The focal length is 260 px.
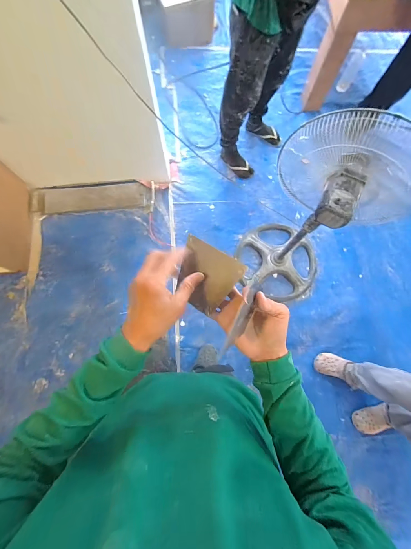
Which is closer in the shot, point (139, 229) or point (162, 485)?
point (162, 485)

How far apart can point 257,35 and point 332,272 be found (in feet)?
3.87

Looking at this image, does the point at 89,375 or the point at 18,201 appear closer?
the point at 89,375

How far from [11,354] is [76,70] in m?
1.53

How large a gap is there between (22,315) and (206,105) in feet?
5.76

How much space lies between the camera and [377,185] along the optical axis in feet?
5.36

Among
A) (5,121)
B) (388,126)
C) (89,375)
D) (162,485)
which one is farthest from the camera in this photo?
(388,126)

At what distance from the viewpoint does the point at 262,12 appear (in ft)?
2.96

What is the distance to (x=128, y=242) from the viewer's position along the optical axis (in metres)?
1.56

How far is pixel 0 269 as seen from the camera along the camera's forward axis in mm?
1435

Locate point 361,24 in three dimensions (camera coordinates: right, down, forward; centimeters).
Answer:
(81.4, -130.6, 134.1)

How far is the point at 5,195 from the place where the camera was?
137.1cm

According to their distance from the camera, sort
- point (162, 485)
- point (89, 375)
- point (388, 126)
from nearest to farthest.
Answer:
point (162, 485), point (89, 375), point (388, 126)

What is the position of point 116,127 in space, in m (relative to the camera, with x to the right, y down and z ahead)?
(-0.512, -0.844, 1.475)

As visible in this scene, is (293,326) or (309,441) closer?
(309,441)

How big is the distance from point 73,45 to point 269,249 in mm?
1419

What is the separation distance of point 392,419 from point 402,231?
1053 millimetres

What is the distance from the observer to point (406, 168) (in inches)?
61.83

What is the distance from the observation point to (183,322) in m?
1.45

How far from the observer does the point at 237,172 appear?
1681 mm

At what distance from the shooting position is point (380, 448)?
128.4 cm

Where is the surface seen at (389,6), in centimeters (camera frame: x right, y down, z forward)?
(88.5, -128.7, 123.7)

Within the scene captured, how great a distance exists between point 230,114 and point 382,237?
3.751 ft
